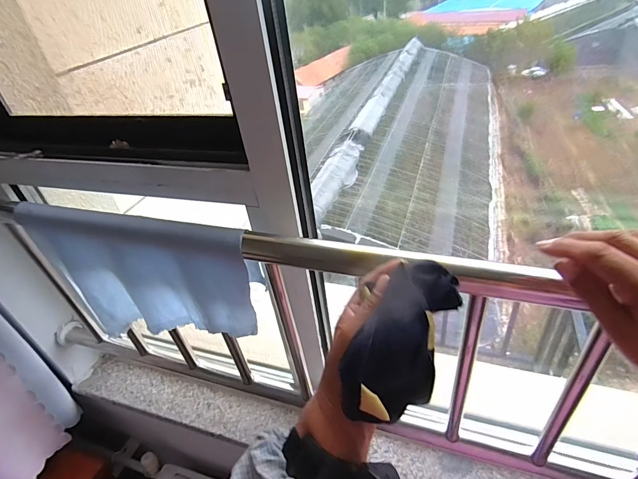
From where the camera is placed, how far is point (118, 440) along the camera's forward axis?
1022 mm

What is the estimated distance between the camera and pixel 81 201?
32.62 inches

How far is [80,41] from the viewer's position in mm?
500

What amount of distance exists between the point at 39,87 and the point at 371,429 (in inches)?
26.17

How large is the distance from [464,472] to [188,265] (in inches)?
23.56

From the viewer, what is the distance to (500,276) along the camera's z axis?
0.376m

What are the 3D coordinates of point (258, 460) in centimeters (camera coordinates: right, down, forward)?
(-4.9, 17.9, 30.1)

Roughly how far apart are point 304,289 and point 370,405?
0.290 m

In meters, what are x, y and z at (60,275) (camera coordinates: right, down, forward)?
(-0.475, 0.066, 0.685)

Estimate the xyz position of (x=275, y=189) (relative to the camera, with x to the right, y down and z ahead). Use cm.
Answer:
(-5.5, -6.2, 46.3)

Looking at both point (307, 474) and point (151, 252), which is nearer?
point (307, 474)

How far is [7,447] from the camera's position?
699 millimetres

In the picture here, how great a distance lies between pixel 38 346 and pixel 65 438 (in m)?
0.216

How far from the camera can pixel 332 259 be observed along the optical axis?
0.442m

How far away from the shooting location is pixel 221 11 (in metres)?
0.361

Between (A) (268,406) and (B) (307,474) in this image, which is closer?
(B) (307,474)

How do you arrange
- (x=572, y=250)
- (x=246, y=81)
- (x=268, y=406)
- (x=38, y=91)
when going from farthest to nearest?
(x=268, y=406), (x=38, y=91), (x=246, y=81), (x=572, y=250)

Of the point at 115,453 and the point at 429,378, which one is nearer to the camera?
the point at 429,378

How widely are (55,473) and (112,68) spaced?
899 mm

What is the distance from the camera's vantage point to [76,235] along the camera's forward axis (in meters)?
0.557

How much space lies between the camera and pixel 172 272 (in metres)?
0.537

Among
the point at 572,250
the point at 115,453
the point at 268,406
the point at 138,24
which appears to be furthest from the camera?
the point at 115,453

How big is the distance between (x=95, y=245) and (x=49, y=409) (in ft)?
1.559
